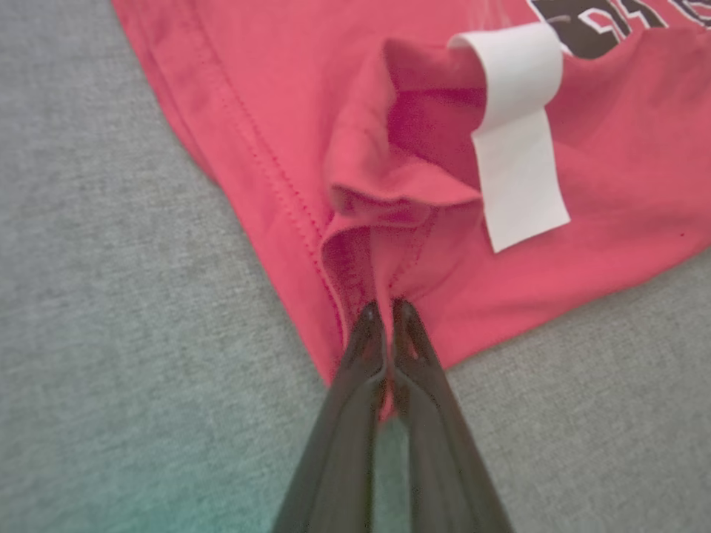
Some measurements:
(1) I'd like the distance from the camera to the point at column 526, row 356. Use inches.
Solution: 4.0
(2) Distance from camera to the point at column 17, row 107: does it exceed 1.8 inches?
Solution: yes
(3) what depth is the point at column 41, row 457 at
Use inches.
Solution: 3.0
